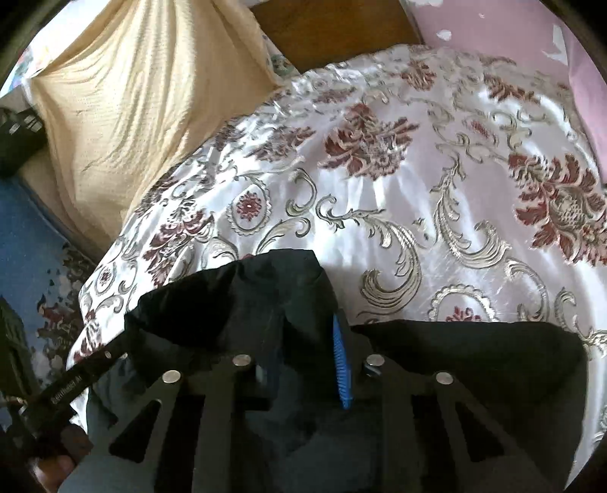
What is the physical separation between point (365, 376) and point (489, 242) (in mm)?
180

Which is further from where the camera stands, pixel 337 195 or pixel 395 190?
pixel 337 195

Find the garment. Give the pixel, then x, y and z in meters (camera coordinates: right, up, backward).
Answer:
[228, 303], at (-0.065, -0.040, -0.187)

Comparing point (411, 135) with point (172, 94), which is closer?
point (411, 135)

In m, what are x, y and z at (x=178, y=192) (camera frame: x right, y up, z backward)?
(-0.281, 0.143, -0.452)

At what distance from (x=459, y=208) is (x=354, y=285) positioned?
133 millimetres

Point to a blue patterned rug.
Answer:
(23, 247)

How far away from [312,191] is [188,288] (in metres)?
0.191

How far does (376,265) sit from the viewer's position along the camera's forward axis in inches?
7.89

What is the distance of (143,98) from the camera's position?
0.562 m

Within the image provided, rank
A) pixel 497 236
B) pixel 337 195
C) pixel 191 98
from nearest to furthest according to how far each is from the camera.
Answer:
1. pixel 497 236
2. pixel 337 195
3. pixel 191 98

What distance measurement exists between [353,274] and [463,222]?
0.394 ft

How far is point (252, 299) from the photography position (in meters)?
0.182

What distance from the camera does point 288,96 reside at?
2.380 ft

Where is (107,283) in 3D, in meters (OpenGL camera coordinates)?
(-0.382, -0.052, -0.330)

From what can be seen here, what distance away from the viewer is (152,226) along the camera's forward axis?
39.8 centimetres

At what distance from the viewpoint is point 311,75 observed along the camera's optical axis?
723mm

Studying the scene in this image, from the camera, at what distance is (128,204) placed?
0.662m

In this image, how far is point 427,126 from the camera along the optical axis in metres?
0.272
